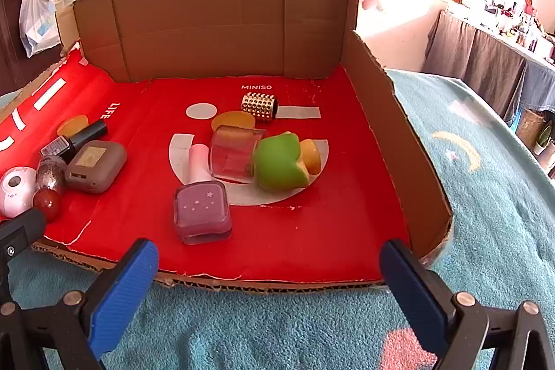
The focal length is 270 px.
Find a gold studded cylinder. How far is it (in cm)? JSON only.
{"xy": [261, 105], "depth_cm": 24.5}
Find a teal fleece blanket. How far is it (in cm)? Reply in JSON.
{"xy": [199, 360], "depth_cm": 11.1}
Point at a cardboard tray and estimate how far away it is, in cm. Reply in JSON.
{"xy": [239, 21], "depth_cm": 27.8}
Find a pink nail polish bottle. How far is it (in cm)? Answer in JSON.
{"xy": [201, 211], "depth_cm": 15.7}
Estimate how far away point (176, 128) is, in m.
0.248
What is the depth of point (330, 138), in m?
0.238
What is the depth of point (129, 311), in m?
0.078
